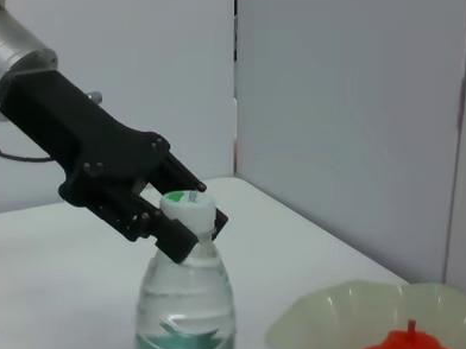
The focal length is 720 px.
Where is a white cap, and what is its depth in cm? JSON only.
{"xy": [184, 222], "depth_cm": 44.0}
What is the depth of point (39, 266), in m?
0.77
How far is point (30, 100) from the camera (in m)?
0.45
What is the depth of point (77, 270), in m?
0.76
